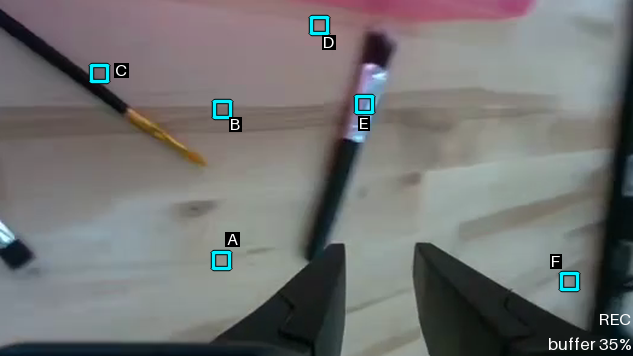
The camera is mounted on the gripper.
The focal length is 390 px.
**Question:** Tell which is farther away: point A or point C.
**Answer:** Point A.

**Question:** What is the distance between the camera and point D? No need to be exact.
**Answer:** 21 cm.

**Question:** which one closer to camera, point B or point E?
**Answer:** Point B.

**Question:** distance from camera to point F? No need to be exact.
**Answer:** 43 cm.

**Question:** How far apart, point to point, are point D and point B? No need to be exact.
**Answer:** 7 cm.

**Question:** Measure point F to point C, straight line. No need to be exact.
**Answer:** 49 cm.

